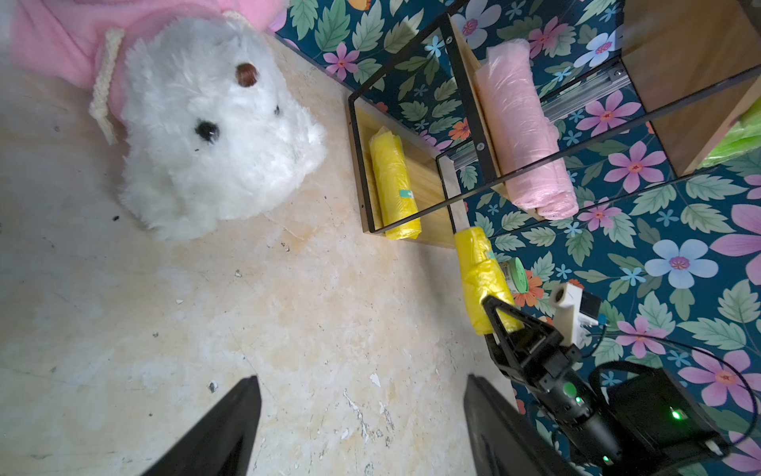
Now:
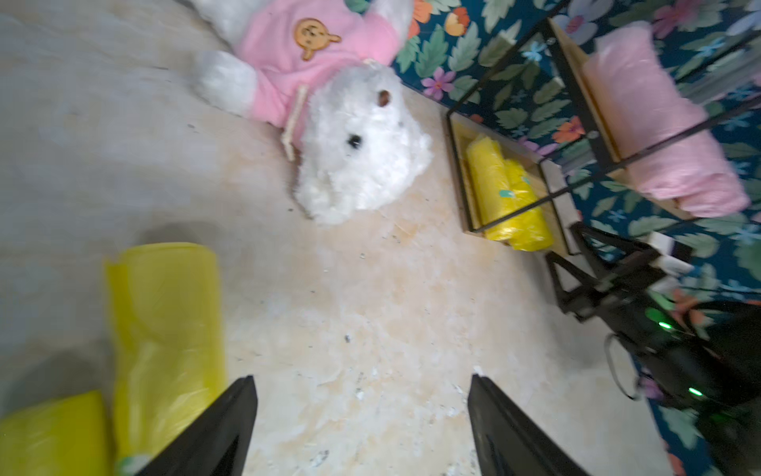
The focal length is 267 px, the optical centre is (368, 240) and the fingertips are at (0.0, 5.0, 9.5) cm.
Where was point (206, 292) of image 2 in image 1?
out of view
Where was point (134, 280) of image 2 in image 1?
out of view
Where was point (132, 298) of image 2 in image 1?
out of view
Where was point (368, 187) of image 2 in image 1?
[232, 193]
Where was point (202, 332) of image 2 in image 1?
out of view
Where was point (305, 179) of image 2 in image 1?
[135, 175]
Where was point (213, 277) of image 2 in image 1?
out of view
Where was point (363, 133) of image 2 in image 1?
[218, 120]
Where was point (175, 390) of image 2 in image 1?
out of view
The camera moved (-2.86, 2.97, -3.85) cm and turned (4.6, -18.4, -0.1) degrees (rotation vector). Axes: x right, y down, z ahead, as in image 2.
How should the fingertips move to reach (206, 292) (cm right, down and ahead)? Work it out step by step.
Same point in image 1: out of view, so can't triangulate
Estimated depth ≈ 17.4 cm
Right of the camera ≈ -10.5 cm
Down from the camera ≈ 3.2 cm
From the fingertips = (right, down, depth) - fingertips = (-10.5, 3.2, 17.4) - (0.0, 5.0, 9.5) = (-10.5, -1.8, 7.9) cm
Would the fingertips close on that exact spot? no
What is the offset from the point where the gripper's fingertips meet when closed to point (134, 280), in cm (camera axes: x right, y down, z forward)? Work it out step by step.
Same point in image 1: out of view, so can't triangulate
Estimated depth ≈ 14.9 cm
Right of the camera = (x - centre x) · depth / focal length = (134 - 368) · 14.9 / 267 = -13.1 cm
Down from the camera = (y - centre y) · depth / focal length = (280 - 240) · 14.9 / 267 = 2.2 cm
From the fingertips = (right, down, depth) - fingertips = (-13.1, 2.2, 14.9) - (0.0, 5.0, 9.5) = (-13.1, -2.8, 5.4) cm
Would the fingertips close on that exact spot? no
